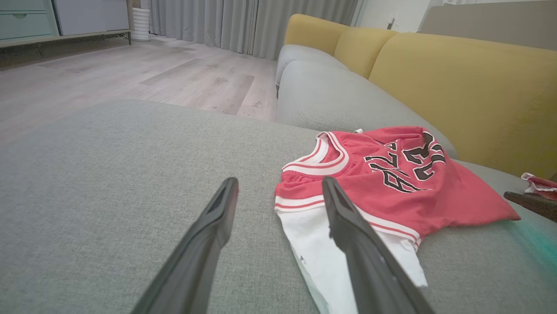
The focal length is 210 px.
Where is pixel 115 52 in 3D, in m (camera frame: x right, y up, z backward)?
(-1.587, 1.110, -1.988)

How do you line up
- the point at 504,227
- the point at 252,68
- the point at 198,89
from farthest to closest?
the point at 252,68 > the point at 198,89 > the point at 504,227

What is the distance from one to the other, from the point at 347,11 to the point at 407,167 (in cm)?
365.4

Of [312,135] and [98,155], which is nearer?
[98,155]

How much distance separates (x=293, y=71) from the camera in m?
1.17

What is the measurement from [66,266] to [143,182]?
0.313ft

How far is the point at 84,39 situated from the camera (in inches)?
82.73

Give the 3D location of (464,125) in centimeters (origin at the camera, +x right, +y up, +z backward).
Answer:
(64.6, 14.1, -71.5)

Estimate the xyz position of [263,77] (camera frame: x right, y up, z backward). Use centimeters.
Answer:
(-16.5, 95.3, -227.8)

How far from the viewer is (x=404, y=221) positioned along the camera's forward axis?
234 mm

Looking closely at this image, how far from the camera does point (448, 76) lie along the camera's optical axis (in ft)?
2.69

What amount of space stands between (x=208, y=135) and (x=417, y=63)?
116.1 cm

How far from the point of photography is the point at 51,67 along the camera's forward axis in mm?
1374

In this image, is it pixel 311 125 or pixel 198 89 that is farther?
pixel 198 89

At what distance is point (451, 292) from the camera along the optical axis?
189 mm

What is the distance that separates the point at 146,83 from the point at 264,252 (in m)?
1.70

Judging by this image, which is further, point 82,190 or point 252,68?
point 252,68

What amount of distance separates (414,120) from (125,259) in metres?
0.87

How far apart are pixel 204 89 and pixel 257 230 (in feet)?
5.36

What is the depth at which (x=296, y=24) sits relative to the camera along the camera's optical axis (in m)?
2.43

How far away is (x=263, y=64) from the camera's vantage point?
290.9 centimetres

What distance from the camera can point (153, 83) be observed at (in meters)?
1.50

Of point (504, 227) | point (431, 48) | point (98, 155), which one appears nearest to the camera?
point (98, 155)
